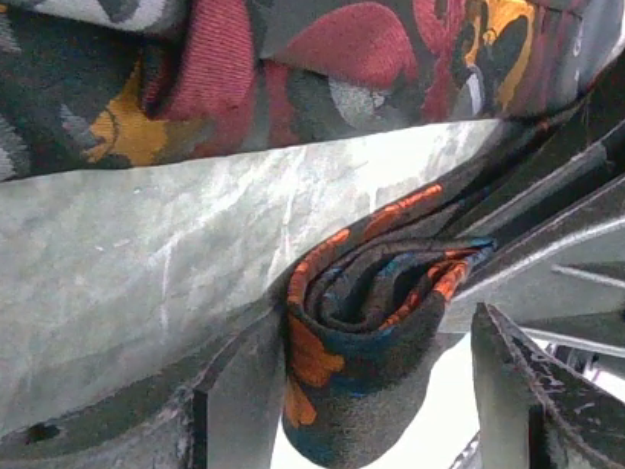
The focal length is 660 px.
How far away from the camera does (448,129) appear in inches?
7.56

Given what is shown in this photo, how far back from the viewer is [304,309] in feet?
0.47

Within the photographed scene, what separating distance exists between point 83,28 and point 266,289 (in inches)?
2.99

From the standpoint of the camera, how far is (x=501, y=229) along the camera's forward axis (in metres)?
0.17

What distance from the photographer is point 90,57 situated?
0.09 metres

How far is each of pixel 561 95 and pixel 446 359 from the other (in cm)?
11.5

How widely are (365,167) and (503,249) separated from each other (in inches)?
1.60

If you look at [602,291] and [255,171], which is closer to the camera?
[255,171]

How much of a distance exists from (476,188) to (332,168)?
7.0 cm

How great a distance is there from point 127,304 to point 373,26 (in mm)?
67

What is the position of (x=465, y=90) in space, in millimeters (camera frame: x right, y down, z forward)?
(43, -40, 180)

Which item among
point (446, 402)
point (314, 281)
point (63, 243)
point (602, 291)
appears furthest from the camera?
point (446, 402)

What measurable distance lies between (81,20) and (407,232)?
0.10 m

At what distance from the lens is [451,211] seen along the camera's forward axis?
0.599 feet

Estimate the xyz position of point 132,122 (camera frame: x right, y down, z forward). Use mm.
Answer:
(-24, -15, 95)

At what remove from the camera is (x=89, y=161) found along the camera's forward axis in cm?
9.3

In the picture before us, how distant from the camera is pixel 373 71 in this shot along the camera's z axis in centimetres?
13.3

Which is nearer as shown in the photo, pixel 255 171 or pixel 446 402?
pixel 255 171

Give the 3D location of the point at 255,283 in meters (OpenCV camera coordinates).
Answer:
(-0.011, 0.010, 0.144)

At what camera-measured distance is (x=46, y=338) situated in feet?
0.35

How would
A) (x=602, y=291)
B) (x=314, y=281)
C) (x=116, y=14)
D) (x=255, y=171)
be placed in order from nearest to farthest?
(x=116, y=14) → (x=255, y=171) → (x=314, y=281) → (x=602, y=291)

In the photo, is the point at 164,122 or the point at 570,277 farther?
the point at 570,277

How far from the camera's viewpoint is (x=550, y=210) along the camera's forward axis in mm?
173
